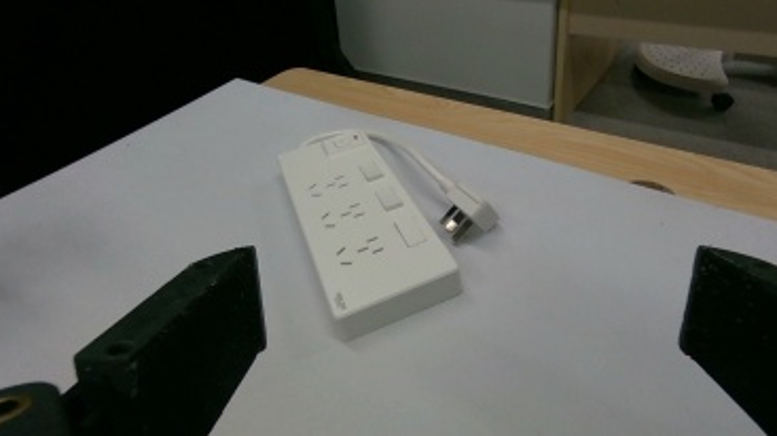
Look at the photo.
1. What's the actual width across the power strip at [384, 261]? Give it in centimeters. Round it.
Roughly 8 cm.
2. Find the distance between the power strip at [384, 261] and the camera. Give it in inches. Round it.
About 12 in.
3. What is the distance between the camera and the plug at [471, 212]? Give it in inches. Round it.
It's roughly 13 in from the lens.
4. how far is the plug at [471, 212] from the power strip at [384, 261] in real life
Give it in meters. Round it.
The distance is about 0.07 m.
